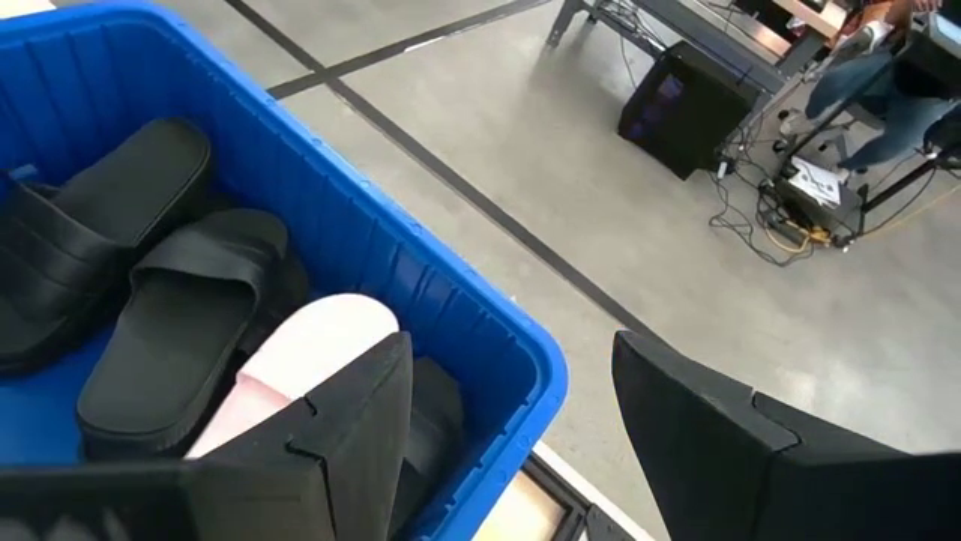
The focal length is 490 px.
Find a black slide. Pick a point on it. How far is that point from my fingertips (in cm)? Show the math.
Where the fingertips would meet: at (525, 351), depth ~ 10.9 cm
Black slide: at (207, 287), depth ~ 44.3 cm
Forward = object depth - fingertip depth = 44.3 - 10.9 = 33.4 cm
Right of the fingertips ~ -25.6 cm
Down from the fingertips ~ -0.1 cm
Distance = sqrt(forward**2 + right**2 + down**2) = sqrt(33.4**2 + (-25.6)**2 + (-0.1)**2) = 42.1 cm
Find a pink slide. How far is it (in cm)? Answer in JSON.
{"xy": [346, 322], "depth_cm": 45.4}
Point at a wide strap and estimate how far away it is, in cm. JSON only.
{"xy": [57, 257], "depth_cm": 41.0}
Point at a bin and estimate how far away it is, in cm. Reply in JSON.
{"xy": [108, 66], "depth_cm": 48.6}
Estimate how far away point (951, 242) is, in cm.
314.1
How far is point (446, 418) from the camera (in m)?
0.443
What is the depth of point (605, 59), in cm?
306.0
